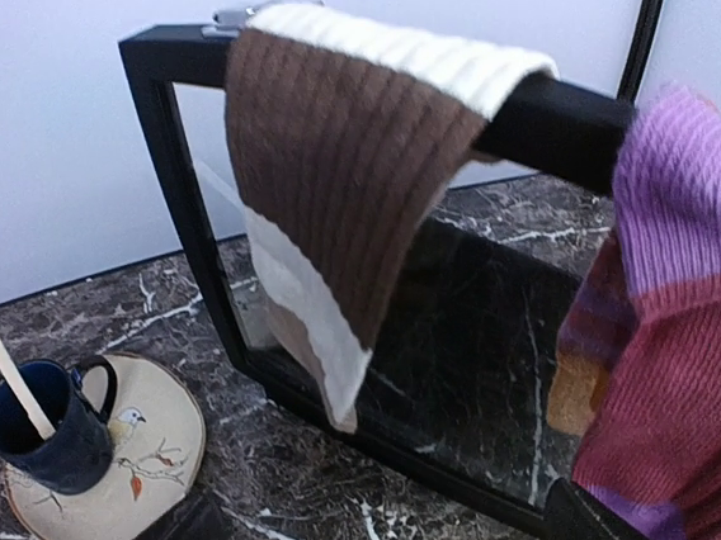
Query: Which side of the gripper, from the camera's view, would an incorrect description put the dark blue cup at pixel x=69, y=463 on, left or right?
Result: right
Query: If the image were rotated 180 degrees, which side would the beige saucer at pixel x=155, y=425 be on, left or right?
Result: right
